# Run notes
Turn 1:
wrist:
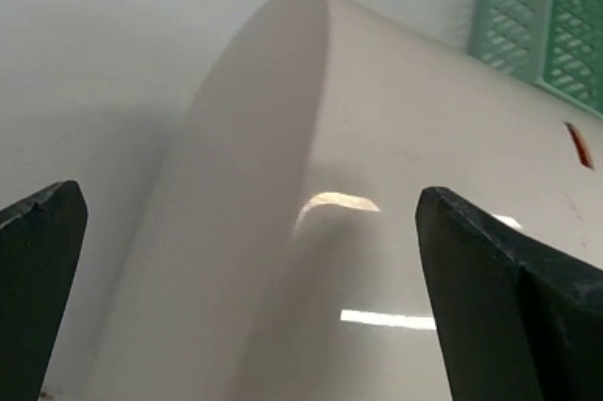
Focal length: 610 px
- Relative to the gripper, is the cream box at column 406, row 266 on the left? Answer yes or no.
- no
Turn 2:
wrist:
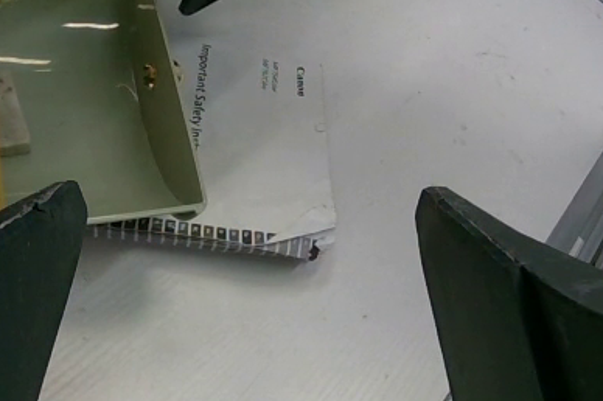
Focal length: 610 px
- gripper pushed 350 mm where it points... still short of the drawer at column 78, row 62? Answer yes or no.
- no
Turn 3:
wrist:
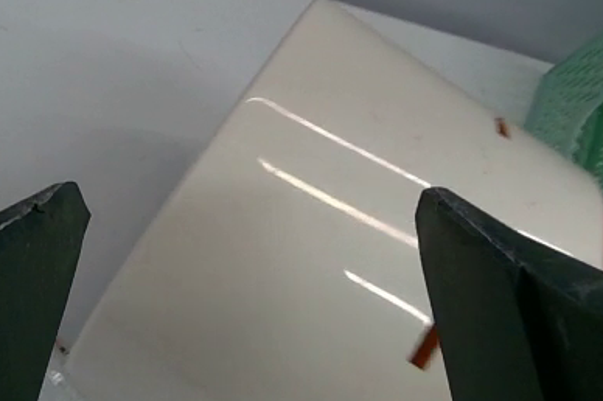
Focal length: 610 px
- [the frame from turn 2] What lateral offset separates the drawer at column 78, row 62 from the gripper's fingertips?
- left: 129 mm
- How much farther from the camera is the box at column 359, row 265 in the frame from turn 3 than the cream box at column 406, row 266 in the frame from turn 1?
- 56 mm
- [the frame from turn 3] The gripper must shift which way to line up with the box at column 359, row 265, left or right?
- right
